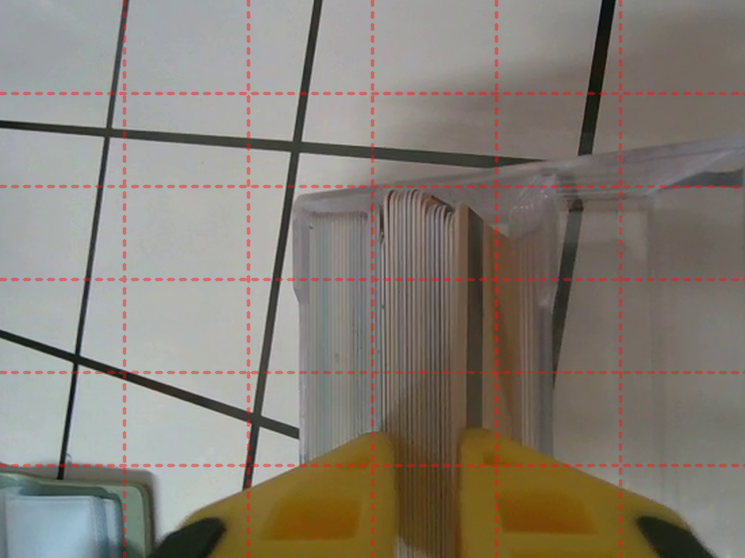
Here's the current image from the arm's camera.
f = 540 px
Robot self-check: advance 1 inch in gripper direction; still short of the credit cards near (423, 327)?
Nope.

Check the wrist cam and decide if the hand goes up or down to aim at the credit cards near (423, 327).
Direction: up.

